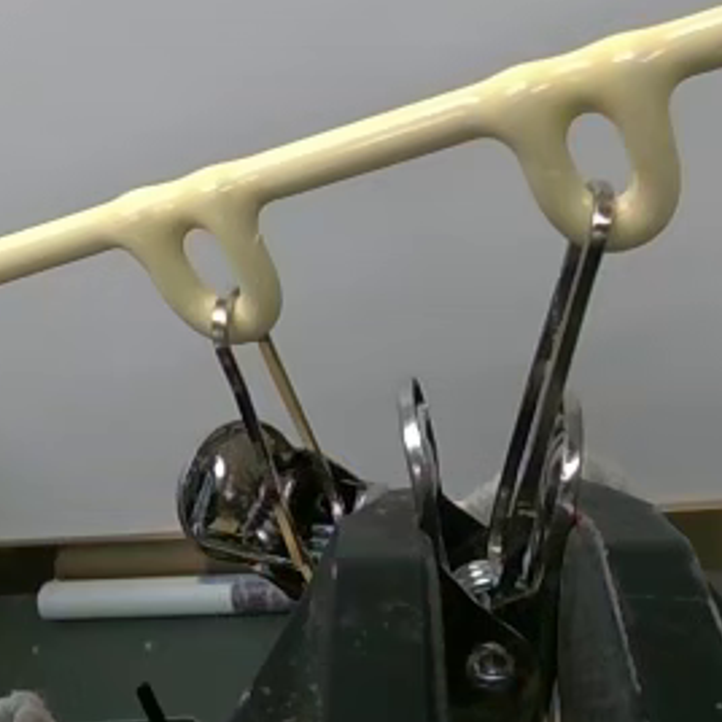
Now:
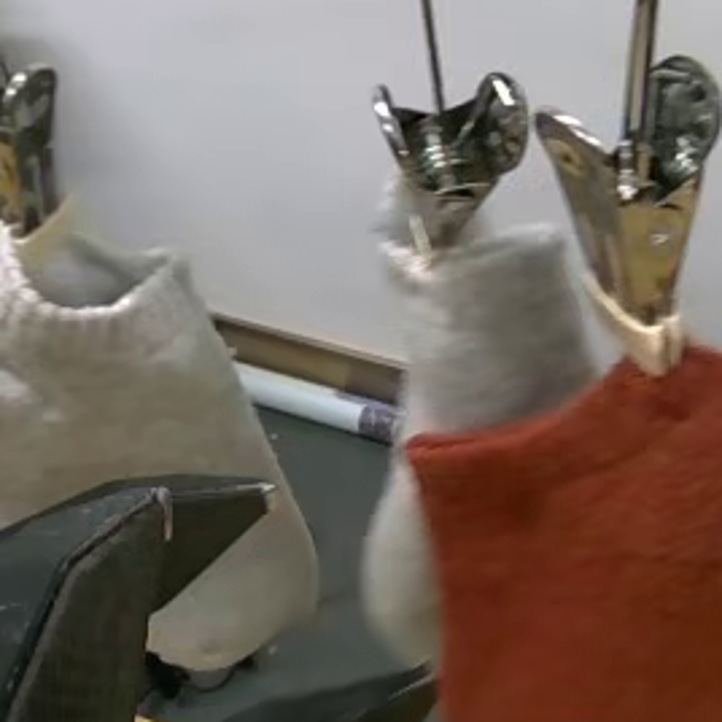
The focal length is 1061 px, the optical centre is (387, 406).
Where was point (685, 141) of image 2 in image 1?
moved
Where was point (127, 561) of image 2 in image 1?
on the gripper
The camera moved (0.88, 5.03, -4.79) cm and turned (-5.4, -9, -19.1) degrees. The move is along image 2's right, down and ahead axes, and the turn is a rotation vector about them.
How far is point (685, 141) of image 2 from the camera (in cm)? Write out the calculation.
Same point in image 1: it moved, so can't triangulate
Estimated depth: about 17.9 cm
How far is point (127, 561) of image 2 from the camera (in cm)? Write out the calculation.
Same point in image 1: it moves with the camera, so can't triangulate
Estimated depth: about 9.2 cm
